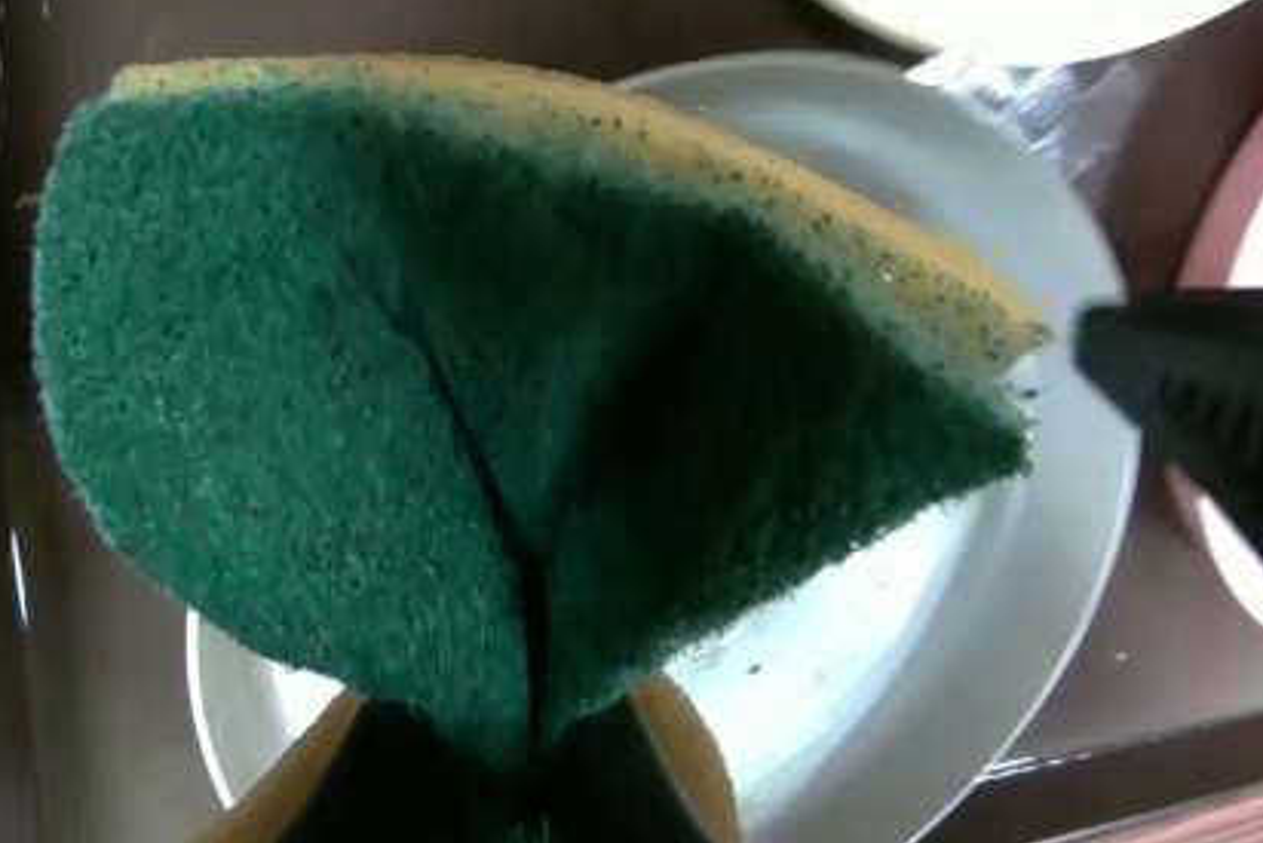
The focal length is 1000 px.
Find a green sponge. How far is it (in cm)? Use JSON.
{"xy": [513, 375], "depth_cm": 6.9}
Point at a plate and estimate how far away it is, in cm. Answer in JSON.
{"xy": [866, 688], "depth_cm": 22.0}
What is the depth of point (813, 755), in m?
0.219
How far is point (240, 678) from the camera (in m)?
0.170
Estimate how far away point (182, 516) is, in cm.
7.2
